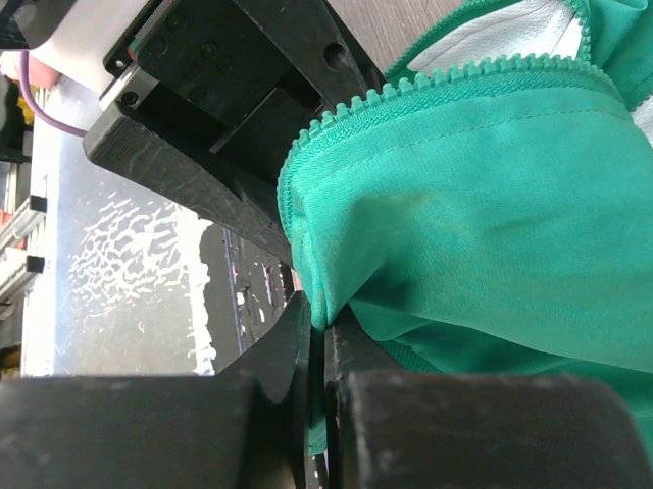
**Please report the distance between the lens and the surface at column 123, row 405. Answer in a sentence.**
The distance from the camera to the surface at column 123, row 405 comes out to 1.3 in.

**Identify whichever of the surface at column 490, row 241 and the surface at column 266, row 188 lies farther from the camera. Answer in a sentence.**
Between the surface at column 490, row 241 and the surface at column 266, row 188, the greater distance from the camera belongs to the surface at column 266, row 188.

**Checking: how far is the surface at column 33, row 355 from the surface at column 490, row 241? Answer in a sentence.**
The 3D distance between the surface at column 33, row 355 and the surface at column 490, row 241 comes to 31.0 in.

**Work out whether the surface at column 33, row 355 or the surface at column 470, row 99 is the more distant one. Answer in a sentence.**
Given the surface at column 33, row 355 and the surface at column 470, row 99, the farther one from the lens is the surface at column 33, row 355.

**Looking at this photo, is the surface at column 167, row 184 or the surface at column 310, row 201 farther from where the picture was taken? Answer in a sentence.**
Of the two, the surface at column 167, row 184 and the surface at column 310, row 201, the farther is the surface at column 167, row 184.

